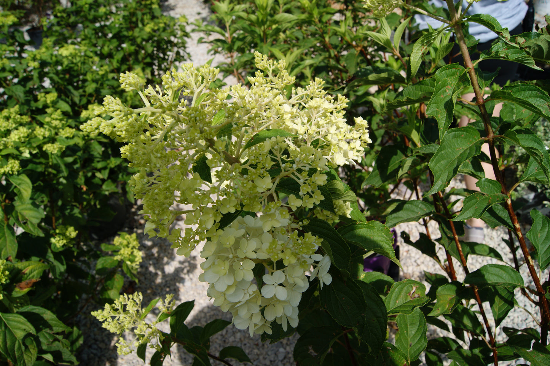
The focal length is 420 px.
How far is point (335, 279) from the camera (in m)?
0.44
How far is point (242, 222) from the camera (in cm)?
40.1
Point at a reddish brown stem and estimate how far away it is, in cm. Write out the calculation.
Position in the image: (467, 272)
Edges: (439, 191), (496, 365)
Size in pixels = √((496 − 439)² + (365 − 191)²) = 183 px
True size ≈ 24.5 cm
Depth = focal length × true size ÷ size in pixels = 420 × 24.5 ÷ 183 = 56.2 cm
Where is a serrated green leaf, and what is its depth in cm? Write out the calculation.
Position in the image: (447, 94)
Edges: (439, 139), (455, 64)
Size in pixels = √((455 − 439)² + (139 − 64)²) = 77 px
True size ≈ 8.1 cm
Depth = focal length × true size ÷ size in pixels = 420 × 8.1 ÷ 77 = 44.2 cm
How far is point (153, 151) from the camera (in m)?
0.38
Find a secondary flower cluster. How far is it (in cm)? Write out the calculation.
Position in the image: (237, 178)
Edges: (176, 72), (297, 321)
Size in pixels = √((297 − 176)² + (321 − 72)²) = 277 px
True size ≈ 26.0 cm
Depth = focal length × true size ÷ size in pixels = 420 × 26.0 ÷ 277 = 39.4 cm
